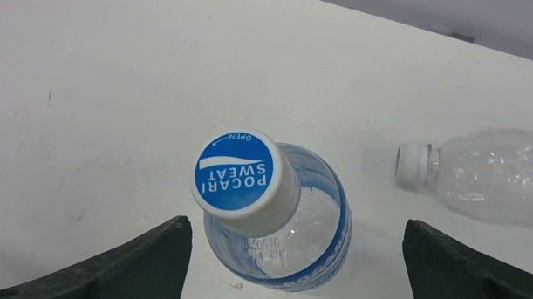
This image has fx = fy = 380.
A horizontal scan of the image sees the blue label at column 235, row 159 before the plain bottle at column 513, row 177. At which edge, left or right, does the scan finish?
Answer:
Right
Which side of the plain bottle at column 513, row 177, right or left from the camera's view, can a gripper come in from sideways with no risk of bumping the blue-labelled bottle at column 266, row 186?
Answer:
Right
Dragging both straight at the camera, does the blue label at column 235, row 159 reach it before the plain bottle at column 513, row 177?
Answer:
Yes
